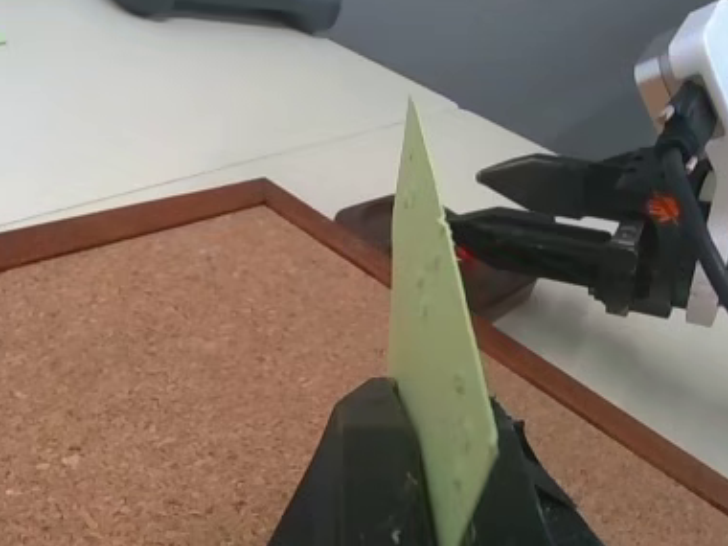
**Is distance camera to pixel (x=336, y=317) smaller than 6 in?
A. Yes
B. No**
B.

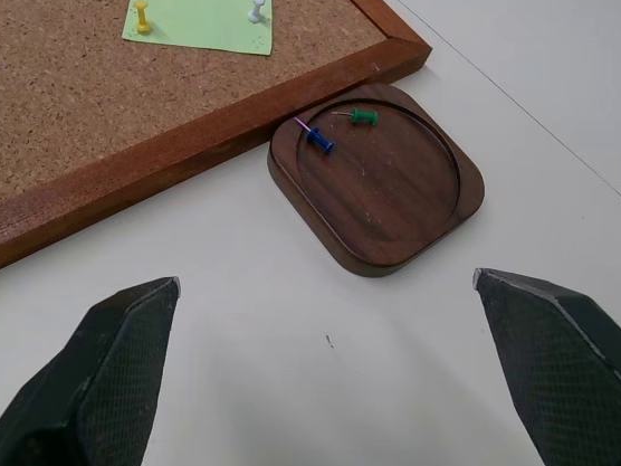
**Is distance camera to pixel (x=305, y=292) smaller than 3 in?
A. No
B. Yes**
A.

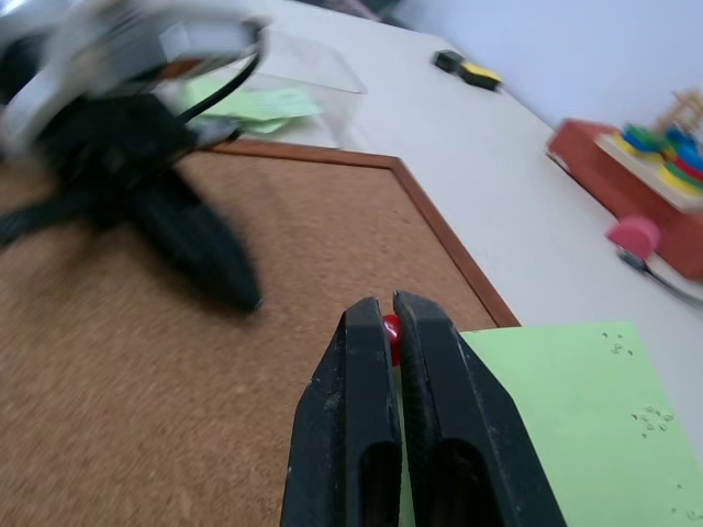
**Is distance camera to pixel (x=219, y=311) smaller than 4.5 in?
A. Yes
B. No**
B.

